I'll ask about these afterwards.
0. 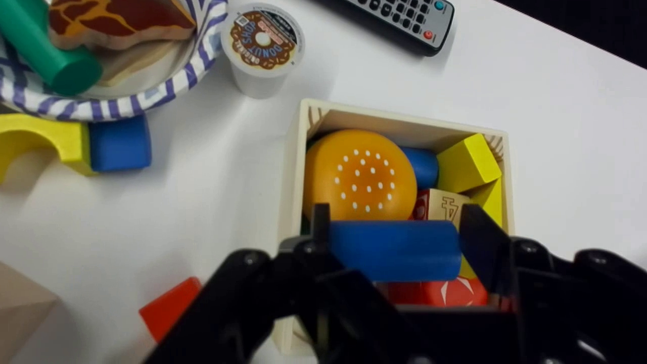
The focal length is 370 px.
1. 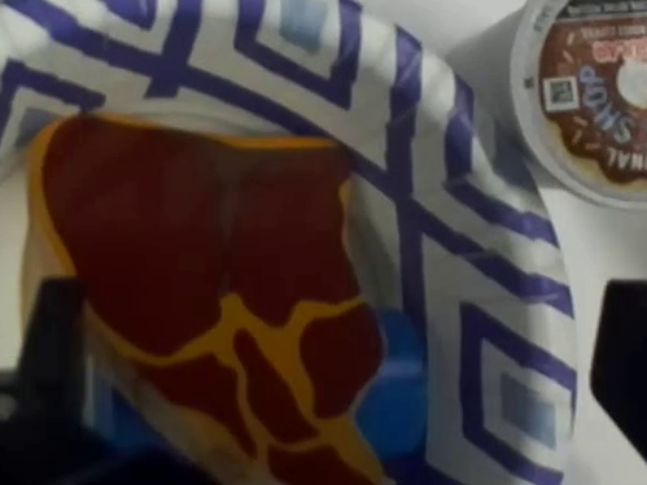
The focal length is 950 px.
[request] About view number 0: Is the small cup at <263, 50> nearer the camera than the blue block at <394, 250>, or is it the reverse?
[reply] The closer one is the blue block.
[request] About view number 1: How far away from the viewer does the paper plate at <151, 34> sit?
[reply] 0.178 metres or so.
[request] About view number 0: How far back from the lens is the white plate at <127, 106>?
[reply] Roughly 0.207 metres from the viewpoint.
